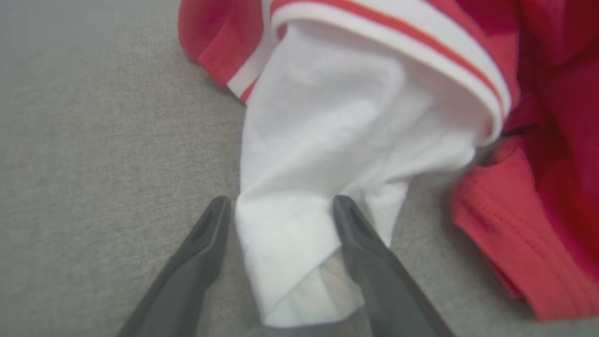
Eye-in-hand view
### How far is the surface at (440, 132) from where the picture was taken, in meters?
approximately 0.089 m

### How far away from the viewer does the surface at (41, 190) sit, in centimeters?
approximately 9.1 cm

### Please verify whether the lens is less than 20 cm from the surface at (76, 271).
yes

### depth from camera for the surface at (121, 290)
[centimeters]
approximately 7.8 cm

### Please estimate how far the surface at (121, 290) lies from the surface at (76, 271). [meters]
approximately 0.016 m

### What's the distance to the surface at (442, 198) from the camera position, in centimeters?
approximately 12.3 cm

